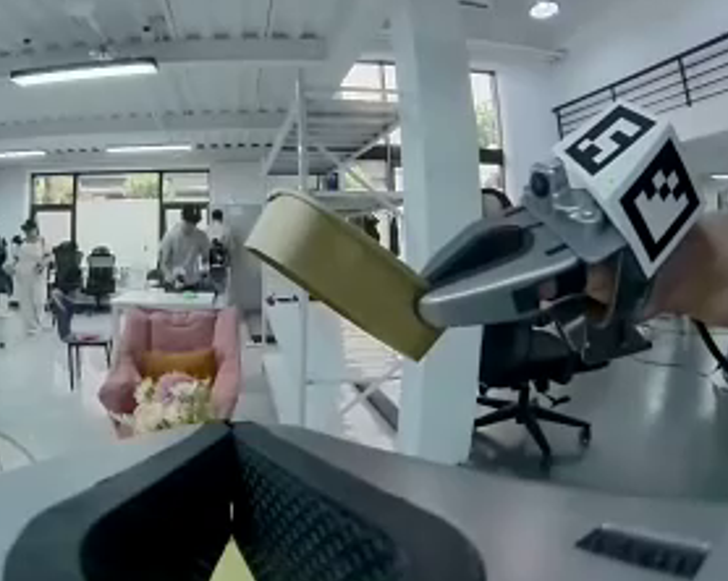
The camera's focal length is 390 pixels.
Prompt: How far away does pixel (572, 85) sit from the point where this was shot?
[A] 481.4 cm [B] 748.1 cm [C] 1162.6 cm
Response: B

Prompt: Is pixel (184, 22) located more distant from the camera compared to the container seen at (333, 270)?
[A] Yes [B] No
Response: A

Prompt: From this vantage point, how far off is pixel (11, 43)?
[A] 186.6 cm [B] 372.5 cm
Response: A

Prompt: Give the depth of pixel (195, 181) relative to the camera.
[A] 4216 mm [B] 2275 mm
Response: A

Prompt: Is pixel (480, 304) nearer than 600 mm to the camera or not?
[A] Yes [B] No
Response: A

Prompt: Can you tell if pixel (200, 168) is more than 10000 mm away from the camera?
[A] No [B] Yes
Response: A

